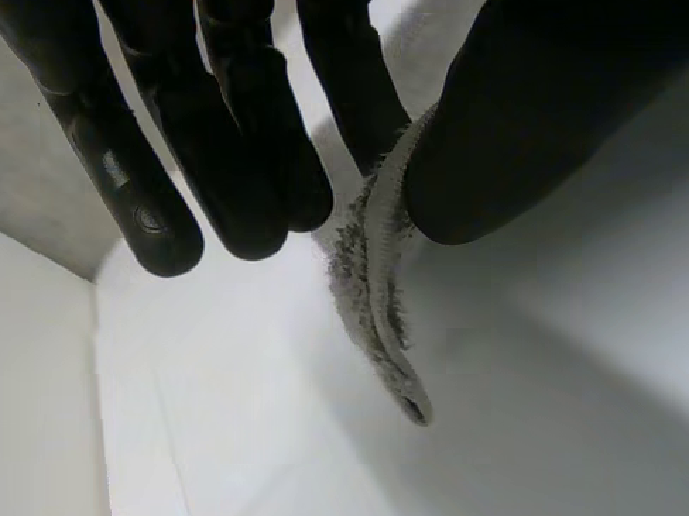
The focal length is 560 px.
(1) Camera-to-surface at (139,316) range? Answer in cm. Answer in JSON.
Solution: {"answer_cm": 55.9}
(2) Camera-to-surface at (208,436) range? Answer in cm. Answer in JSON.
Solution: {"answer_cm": 34.8}
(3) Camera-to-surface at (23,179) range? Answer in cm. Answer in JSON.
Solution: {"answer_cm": 66.6}
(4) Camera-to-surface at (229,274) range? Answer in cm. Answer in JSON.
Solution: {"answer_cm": 46.6}
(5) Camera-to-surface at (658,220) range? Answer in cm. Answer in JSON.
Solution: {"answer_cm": 21.6}
